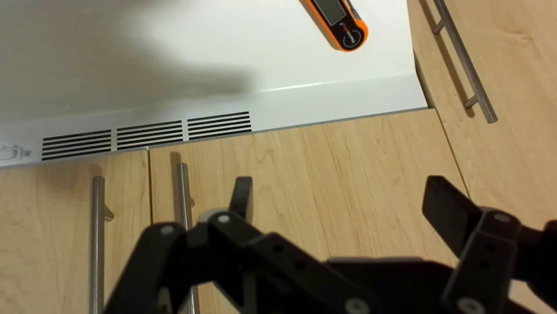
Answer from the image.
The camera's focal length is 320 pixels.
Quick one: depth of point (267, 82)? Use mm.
Approximately 421 millimetres
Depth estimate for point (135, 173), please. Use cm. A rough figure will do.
Approximately 37 centimetres
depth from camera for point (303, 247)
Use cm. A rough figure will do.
Approximately 35 centimetres
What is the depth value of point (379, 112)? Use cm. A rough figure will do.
Approximately 43 centimetres
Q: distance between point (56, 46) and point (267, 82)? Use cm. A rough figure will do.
Approximately 24 centimetres
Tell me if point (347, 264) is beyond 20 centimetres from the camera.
No
